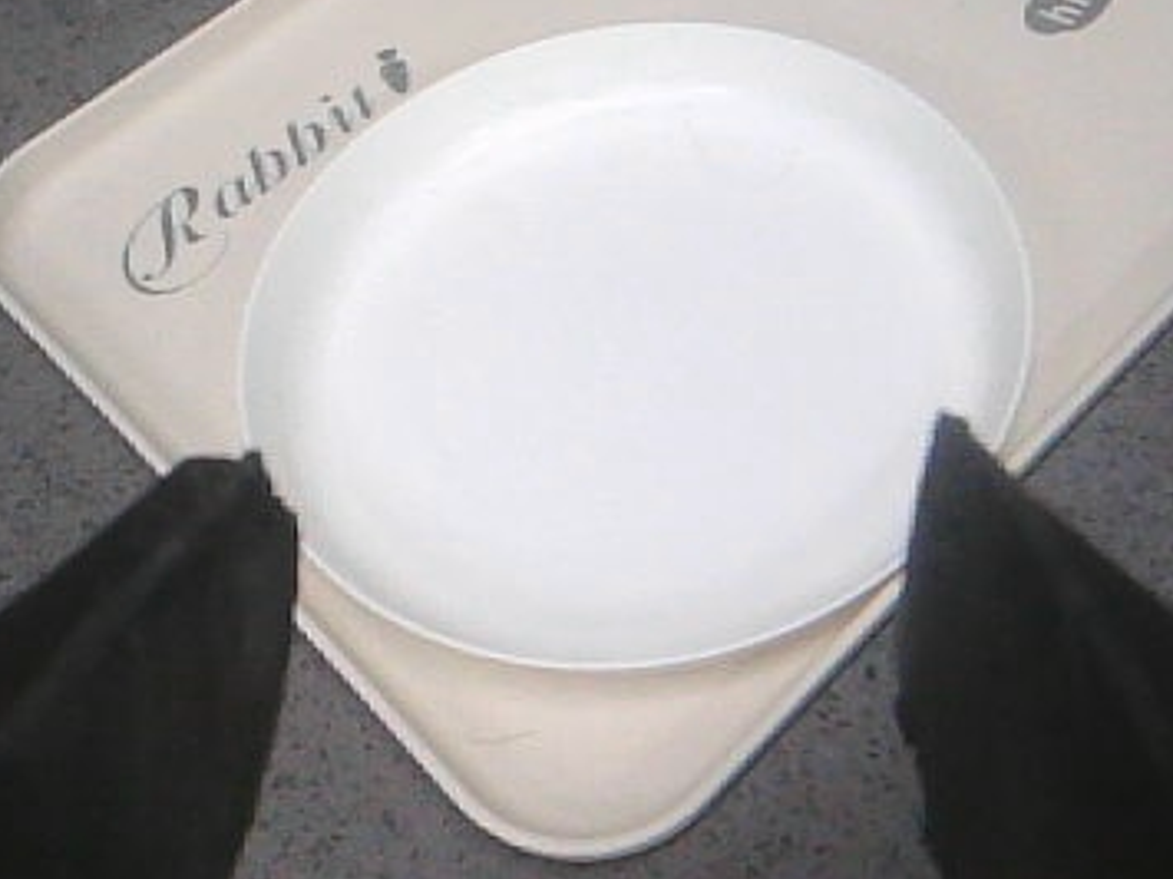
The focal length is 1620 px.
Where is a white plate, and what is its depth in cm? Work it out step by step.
Pixel: (612, 335)
Edge pixels: (242, 346), (1025, 346)
Size in pixels = 1025 - 242 = 783 px
Physical size ≈ 18.1 cm
Distance = focal length * physical size / size in pixels = 1620 * 18.1 / 783 = 37.4 cm
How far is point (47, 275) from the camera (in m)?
0.433
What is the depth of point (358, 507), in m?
0.366
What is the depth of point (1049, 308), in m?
0.380
